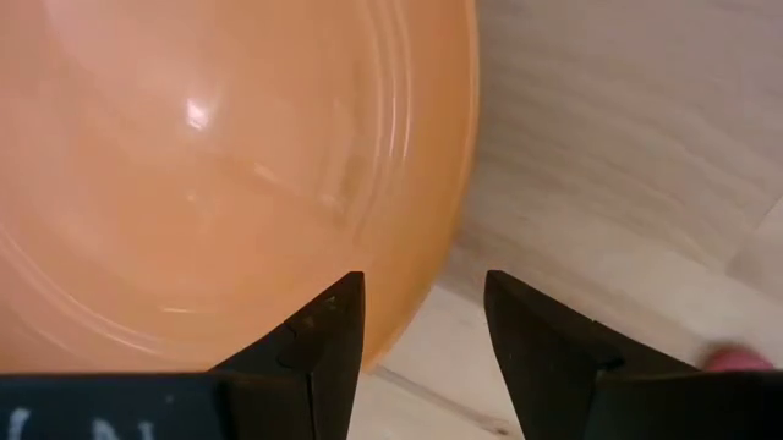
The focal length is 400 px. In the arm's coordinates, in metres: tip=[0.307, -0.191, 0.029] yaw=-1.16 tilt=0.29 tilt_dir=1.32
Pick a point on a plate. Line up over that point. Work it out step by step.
Plate: pixel (220, 159)
Going straight down, the gripper lands at: (446, 257)
Offset right in the picture: about -0.092 m
Offset up in the picture: about 0.036 m
Picture right, in the arm's axes = (cos(yaw), sin(yaw)) = (cos(-1.16), sin(-1.16)) = (0.399, -0.917)
Picture up, in the arm's axes = (-sin(yaw), cos(yaw)) = (0.917, 0.399)
Move = offset right * picture right + offset up * picture up = -0.092 * (0.399, -0.917) + 0.036 * (0.917, 0.399) = (-0.004, 0.099) m
New position = tip + move = (0.307, -0.191) + (-0.004, 0.099) = (0.303, -0.092) m
Distance to move = sqrt((-0.004)^2 + 0.099^2) = 0.099 m
Lined up already (within 0.02 m)? 0.099 >= 0.02, so no
